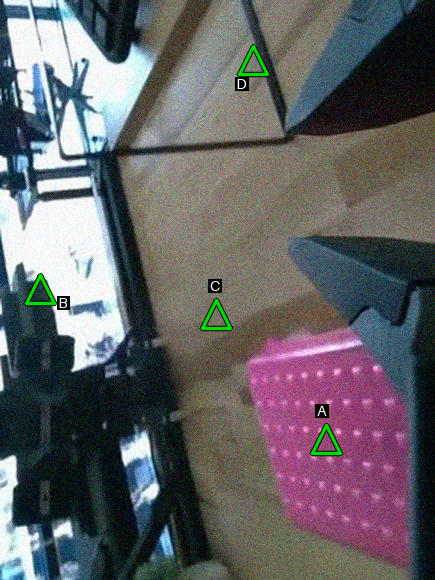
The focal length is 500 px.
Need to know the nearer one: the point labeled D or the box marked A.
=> The box marked A.
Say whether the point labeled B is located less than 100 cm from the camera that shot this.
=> Yes.
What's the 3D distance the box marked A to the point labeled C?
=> ~27.0 cm.
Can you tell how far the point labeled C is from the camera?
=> ~56.4 cm.
